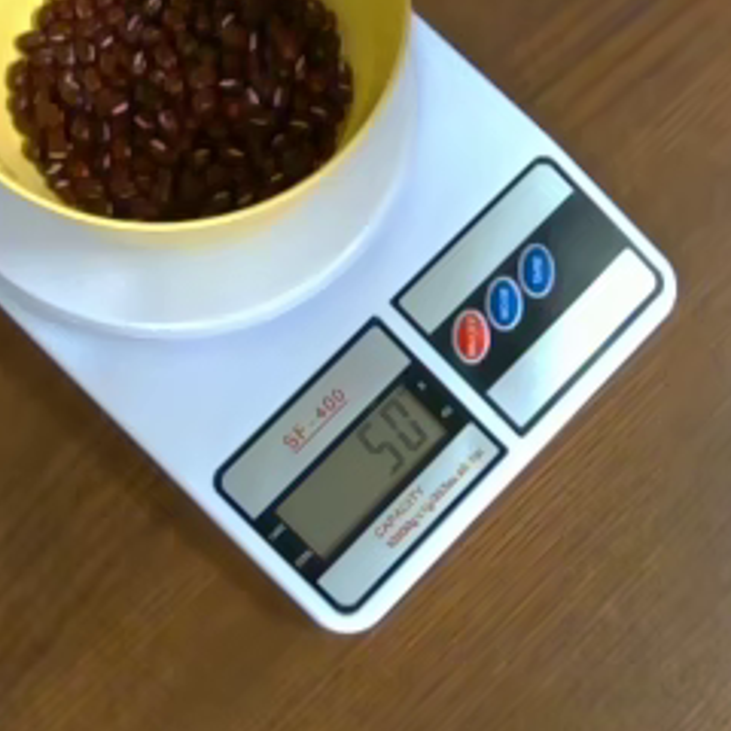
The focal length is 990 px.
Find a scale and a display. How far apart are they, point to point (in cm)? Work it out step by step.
Scale: at (345, 367), depth ~ 28.6 cm
Display: at (391, 443), depth ~ 28.7 cm
Difference across the image ~ 2.6 cm
Depth difference = 28.7 - 28.6 = 0.1 cm
Straight-line distance = sqrt(difference across the image**2 + depth difference**2) = sqrt(2.6**2 + 0.1**2) = 2.6 cm
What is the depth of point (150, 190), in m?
0.266
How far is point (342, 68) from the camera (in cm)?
27.4
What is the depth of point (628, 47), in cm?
33.4
